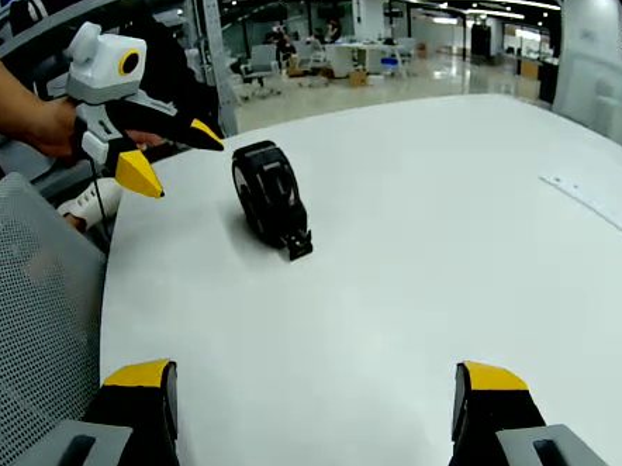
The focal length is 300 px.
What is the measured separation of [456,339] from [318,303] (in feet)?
0.341

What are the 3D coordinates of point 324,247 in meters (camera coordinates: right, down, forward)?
(0.012, 0.013, 0.267)

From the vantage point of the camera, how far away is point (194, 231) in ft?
1.009

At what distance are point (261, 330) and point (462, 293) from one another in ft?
0.505

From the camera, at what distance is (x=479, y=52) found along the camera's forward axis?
4.356 metres

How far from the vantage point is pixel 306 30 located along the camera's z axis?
4791mm

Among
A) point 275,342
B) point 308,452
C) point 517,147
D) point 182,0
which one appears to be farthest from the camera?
point 182,0

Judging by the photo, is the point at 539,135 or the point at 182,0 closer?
the point at 539,135

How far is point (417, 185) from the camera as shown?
0.336 metres

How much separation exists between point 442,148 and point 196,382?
1.426ft

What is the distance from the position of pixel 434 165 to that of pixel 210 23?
0.838m

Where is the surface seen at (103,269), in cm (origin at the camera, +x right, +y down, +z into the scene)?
(-24.5, 4.7, 29.0)

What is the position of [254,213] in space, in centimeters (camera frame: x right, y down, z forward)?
(-5.5, -1.9, 28.3)

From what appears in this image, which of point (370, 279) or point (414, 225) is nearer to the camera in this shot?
point (370, 279)

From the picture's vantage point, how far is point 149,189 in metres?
0.204

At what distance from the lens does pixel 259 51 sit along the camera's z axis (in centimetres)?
428.5

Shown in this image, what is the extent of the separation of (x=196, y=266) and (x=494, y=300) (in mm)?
259

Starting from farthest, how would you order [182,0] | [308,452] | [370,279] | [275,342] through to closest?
[182,0], [370,279], [275,342], [308,452]

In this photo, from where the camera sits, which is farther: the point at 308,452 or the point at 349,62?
the point at 349,62

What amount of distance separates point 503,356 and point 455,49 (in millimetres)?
6280

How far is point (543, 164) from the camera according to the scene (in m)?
0.357

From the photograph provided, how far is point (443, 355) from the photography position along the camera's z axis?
171 millimetres

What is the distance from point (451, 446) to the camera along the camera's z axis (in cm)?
12.2
